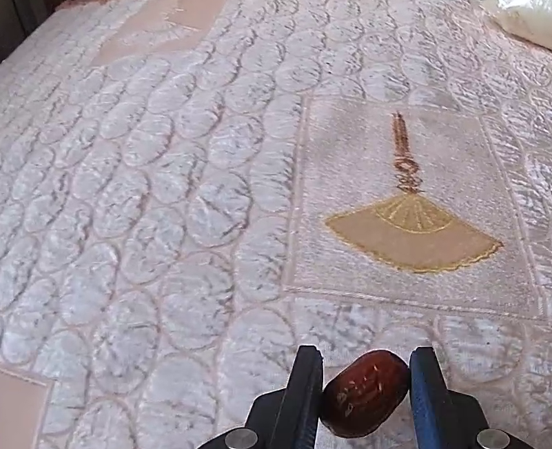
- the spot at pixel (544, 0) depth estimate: 23.7 cm
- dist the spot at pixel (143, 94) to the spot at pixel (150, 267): 14.6 cm
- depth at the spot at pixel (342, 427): 10.4 cm
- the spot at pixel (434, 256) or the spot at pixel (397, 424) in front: The spot at pixel (397, 424)
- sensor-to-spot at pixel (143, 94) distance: 27.3 cm
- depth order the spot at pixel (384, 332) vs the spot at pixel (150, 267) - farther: The spot at pixel (150, 267)
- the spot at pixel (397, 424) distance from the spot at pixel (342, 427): 3.4 cm
